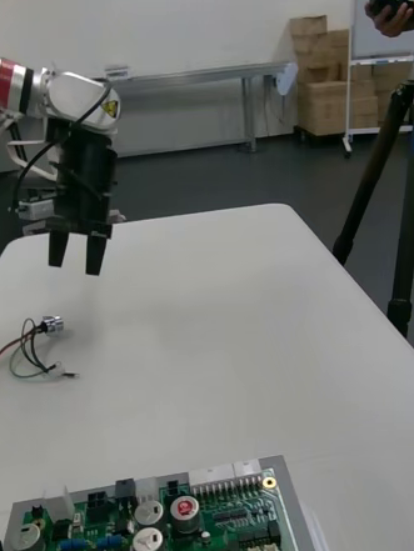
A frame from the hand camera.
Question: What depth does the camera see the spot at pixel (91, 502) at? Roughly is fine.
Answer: 31 centimetres.

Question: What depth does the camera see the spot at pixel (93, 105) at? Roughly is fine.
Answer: 77 centimetres.

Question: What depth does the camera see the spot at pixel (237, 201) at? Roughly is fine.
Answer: 371 centimetres.

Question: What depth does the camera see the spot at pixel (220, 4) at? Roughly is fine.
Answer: 457 centimetres.

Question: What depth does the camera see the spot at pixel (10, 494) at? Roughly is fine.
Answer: 52 centimetres.

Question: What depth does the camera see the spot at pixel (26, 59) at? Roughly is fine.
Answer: 457 centimetres.

